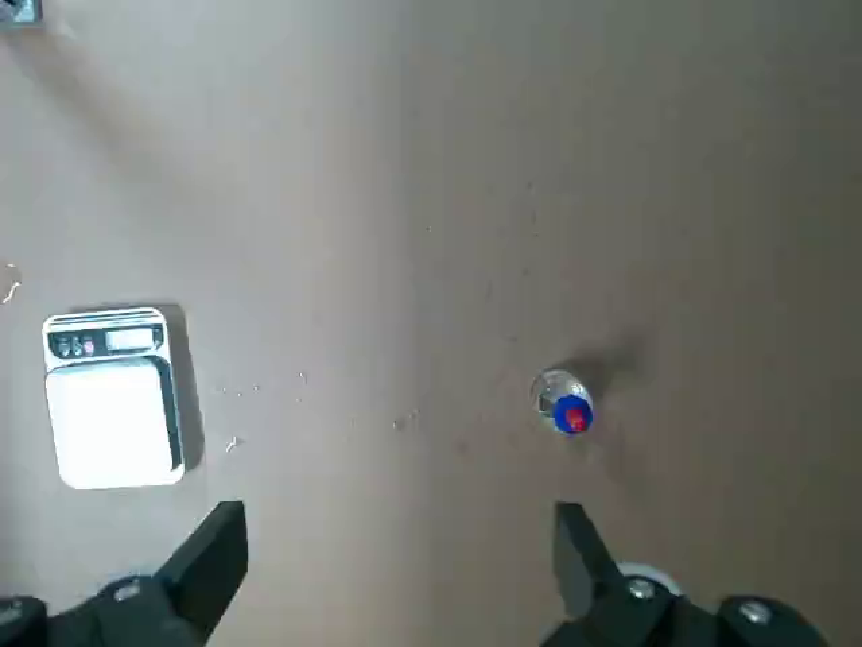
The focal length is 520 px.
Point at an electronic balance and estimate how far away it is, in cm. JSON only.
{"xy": [109, 380], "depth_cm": 58.5}
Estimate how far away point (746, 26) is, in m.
0.545
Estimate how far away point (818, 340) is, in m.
0.568
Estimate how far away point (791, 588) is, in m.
0.594
